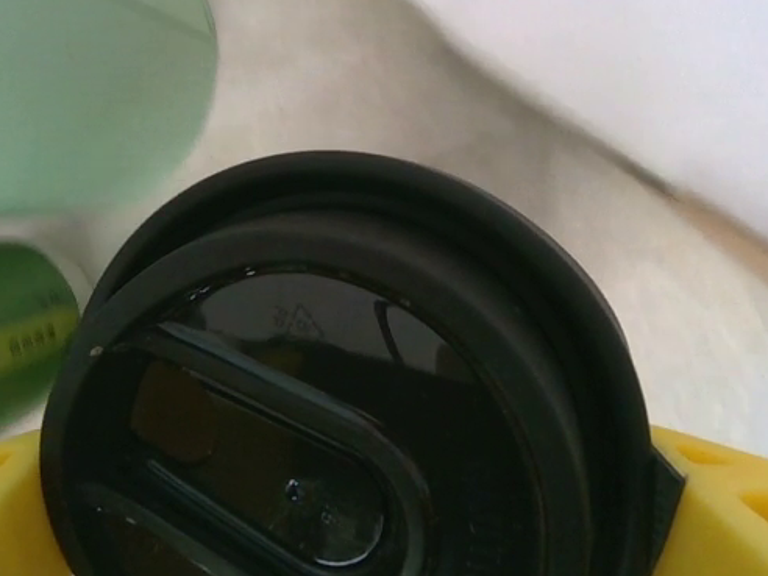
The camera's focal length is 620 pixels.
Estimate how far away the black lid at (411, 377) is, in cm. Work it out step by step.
Physical span ~ 7.4 cm
Endpoints: (63, 377), (637, 377)
Span in pixels = 637 - 63 = 574 px
Depth = focal length * physical span / span in pixels = 620 * 7.4 / 574 = 8.0 cm
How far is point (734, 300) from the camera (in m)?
0.172
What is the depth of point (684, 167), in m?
0.130
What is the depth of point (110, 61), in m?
0.152
